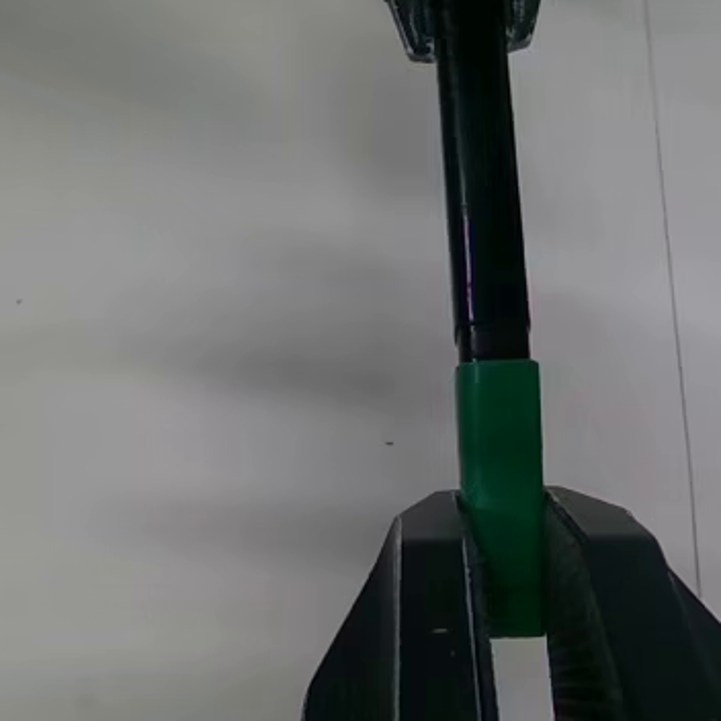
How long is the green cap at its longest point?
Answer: 3.2 centimeters
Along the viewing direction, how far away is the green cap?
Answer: 9.4 centimeters
